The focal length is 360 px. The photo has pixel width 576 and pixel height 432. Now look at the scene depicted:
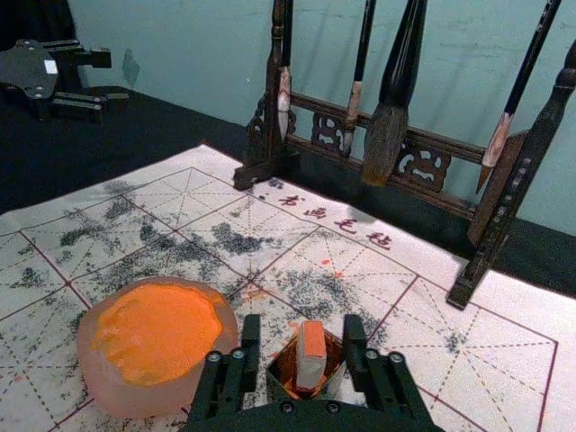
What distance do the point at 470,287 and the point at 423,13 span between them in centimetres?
19.5

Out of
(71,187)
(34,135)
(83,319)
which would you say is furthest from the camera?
(34,135)

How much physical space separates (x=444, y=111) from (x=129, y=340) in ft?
1.23

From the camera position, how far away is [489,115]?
0.36m

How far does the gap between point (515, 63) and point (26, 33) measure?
0.90m

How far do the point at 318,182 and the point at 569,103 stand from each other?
0.25m

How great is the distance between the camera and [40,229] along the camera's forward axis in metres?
0.32

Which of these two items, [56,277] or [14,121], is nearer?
[56,277]

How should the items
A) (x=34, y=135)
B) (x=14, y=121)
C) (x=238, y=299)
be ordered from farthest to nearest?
(x=14, y=121)
(x=34, y=135)
(x=238, y=299)

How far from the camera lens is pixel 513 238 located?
345mm

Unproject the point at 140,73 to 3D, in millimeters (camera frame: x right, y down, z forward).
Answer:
(-288, -284, 699)

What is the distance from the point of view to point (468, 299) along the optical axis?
0.26m

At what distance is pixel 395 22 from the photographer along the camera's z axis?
1.259 feet

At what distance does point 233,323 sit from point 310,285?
0.07 m

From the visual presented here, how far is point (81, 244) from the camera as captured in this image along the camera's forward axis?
0.31m

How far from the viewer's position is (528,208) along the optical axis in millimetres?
370

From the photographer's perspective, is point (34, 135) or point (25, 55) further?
point (34, 135)

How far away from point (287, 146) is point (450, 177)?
7.47 inches

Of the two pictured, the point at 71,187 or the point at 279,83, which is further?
the point at 71,187

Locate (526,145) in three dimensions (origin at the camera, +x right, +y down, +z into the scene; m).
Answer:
(0.160, -0.047, 0.234)

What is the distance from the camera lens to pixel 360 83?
0.30 metres

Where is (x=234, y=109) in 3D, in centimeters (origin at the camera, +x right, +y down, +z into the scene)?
(-8.4, -17.5, 58.0)

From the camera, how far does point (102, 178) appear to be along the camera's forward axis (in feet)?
1.35
